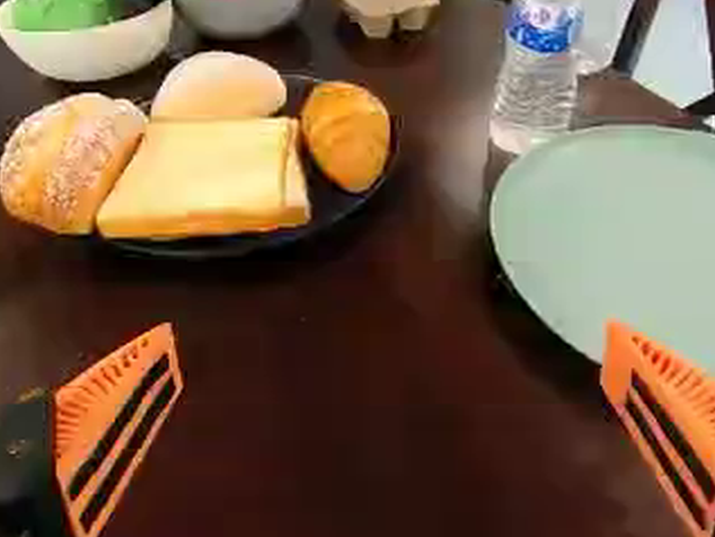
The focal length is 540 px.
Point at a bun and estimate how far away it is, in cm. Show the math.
Position in the image: (222, 86)
Edges: (161, 86), (285, 86)
Apparent size = 285 - 161 = 124 px
Actual size ~ 9.8 cm
Depth = focal length * actual size / apparent size = 540 * 9.8 / 124 = 42.7 cm
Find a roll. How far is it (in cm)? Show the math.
Position in the image: (68, 159)
Edges: (15, 129), (114, 182)
Apparent size = sqrt((114 - 15)**2 + (182 - 129)**2) = 112 px
Actual size ~ 6.7 cm
Depth = focal length * actual size / apparent size = 540 * 6.7 / 112 = 32.3 cm
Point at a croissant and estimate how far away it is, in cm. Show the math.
Position in the image: (348, 136)
Edges: (299, 120), (391, 151)
Apparent size = sqrt((391 - 299)**2 + (151 - 120)**2) = 97 px
Actual size ~ 7.6 cm
Depth = focal length * actual size / apparent size = 540 * 7.6 / 97 = 42.3 cm
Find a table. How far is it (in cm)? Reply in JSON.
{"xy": [325, 506], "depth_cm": 22.5}
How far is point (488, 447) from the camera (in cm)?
24.4
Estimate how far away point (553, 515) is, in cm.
22.1
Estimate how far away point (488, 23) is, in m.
0.65
